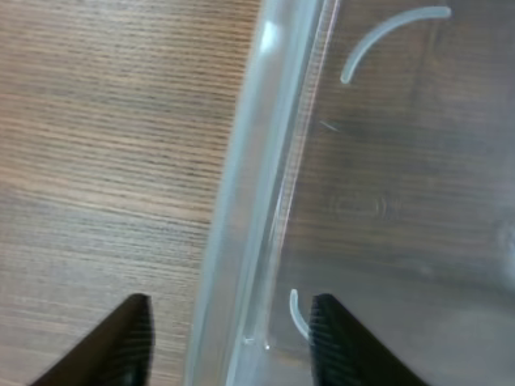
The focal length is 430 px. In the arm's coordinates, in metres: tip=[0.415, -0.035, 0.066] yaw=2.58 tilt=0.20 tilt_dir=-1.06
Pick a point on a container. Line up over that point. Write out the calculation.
Container: pixel (437, 194)
Where the gripper would land: (269, 180)
Offset right in the picture ≈ 0.063 m
Offset up in the picture ≈ -0.001 m
Picture right, in the arm's axes = (cos(yaw), sin(yaw)) = (cos(2.58), sin(2.58)) = (-0.846, 0.533)
Picture up, in the arm's axes = (-sin(yaw), cos(yaw)) = (-0.533, -0.846)
Move = offset right × picture right + offset up × picture up = 0.063 × (-0.846, 0.533) + (-0.001) × (-0.533, -0.846) = (-0.053, 0.034) m
Target = tip + move = (0.415, -0.035) + (-0.053, 0.034) = (0.362, -0.001) m
Length of the move = √((-0.053)² + 0.034²) = 0.063 m
Already lined up (within 0.02 m)? 0.063 ≥ 0.02, so no
